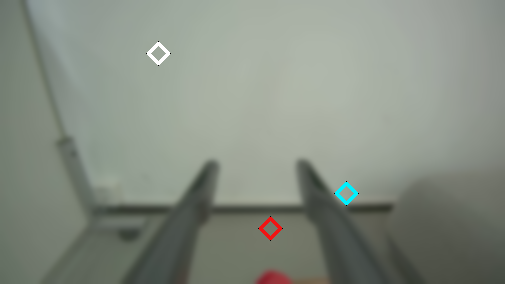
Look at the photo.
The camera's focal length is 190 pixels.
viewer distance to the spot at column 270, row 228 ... 0.765 m
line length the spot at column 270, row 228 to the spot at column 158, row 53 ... 0.725 m
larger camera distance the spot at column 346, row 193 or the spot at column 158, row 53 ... the spot at column 346, row 193
